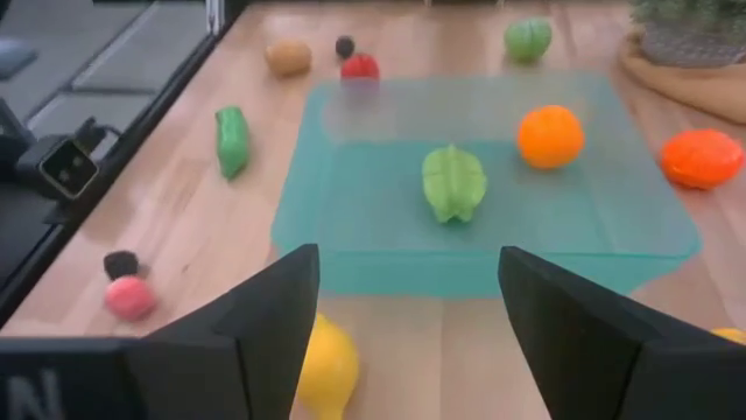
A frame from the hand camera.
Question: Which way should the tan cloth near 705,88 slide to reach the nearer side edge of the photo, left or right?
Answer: right

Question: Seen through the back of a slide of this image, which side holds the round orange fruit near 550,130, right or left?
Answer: left

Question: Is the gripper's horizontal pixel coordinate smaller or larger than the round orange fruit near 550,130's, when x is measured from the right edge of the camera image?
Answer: larger

